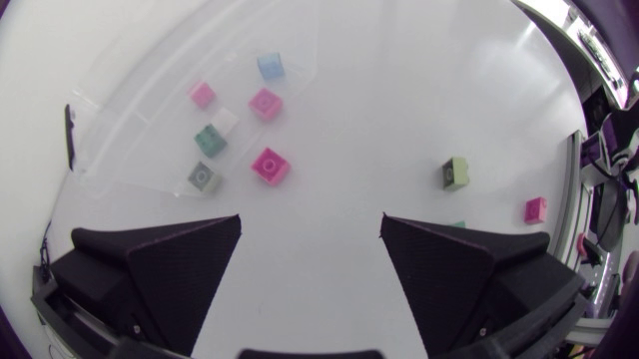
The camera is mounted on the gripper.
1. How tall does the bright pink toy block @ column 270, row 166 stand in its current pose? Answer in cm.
2.1 centimeters
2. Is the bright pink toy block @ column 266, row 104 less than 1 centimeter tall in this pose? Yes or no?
no
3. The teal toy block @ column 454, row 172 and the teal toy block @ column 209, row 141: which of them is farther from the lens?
the teal toy block @ column 209, row 141
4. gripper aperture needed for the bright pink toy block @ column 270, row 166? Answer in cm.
3.7 centimeters
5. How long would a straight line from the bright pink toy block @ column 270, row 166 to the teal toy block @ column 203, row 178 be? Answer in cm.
8.3 centimeters
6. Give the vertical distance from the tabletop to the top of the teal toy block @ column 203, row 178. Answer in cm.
2.5 centimeters
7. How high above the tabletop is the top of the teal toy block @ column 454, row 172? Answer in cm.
3.1 centimeters
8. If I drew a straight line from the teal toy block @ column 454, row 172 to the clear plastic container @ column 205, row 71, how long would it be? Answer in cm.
40.0 centimeters
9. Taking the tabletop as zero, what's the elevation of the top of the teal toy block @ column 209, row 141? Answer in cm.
2.3 centimeters
